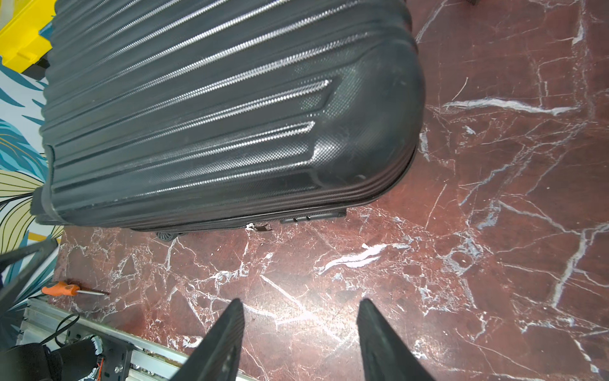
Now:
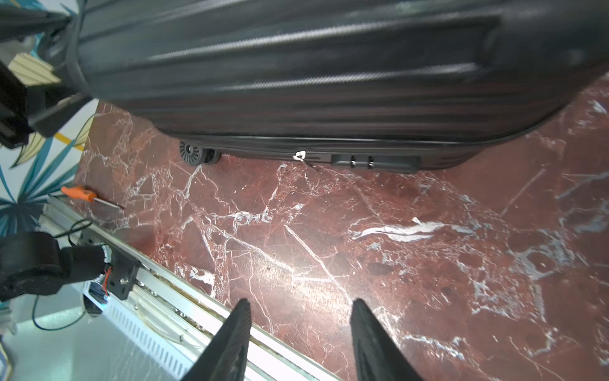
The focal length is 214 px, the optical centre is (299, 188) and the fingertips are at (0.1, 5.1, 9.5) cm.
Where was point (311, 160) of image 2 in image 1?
[261, 227]
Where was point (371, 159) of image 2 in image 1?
[307, 216]
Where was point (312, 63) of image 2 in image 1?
[224, 193]
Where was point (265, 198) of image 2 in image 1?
[240, 254]
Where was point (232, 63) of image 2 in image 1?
[172, 196]
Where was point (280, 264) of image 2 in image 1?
[263, 313]
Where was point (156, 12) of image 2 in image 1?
[111, 170]
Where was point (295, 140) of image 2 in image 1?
[242, 218]
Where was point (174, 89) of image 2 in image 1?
[133, 214]
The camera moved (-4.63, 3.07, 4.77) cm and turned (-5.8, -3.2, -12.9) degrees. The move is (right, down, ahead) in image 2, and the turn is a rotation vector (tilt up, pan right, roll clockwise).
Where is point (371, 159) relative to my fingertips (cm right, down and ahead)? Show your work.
Match in image 1: (307, 216)
Lens distortion: small
Corrected for the turn = (307, 216) rotated by (5.8, 3.2, 12.9) degrees = (315, 197)
Disparity in x = 315 - 371 = -56 px
Pixels from centre = 315 - 299 = 16 px
Depth = (focal length × move right - pixels from centre × move ahead) / disparity = (214 × (-4.63) - 16 × 4.77) / (-56) = (-990.82 - 76.32) / (-56) = -1067.14 / (-56) = 19.1 cm
Right of the camera ≈ 6.4 cm
Down from the camera ≈ -2.4 cm
From the fingertips = (right, down, depth) - fingertips = (6.4, -2.4, 19.1) - (0.1, 5.1, 9.5) = (6.3, -7.5, 9.6) cm
Between the fingers? no
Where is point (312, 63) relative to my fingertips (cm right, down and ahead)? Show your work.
Match in image 1: (224, 193)
Lens distortion: small, but non-square pixels can throw off triangulation
Depth ≈ 9.9 cm
Right of the camera ≈ 0.6 cm
Down from the camera ≈ -5.4 cm
From the fingertips = (right, down, depth) - fingertips = (0.6, -5.4, 9.9) - (0.1, 5.1, 9.5) = (0.5, -10.5, 0.4) cm
Between the fingers? no
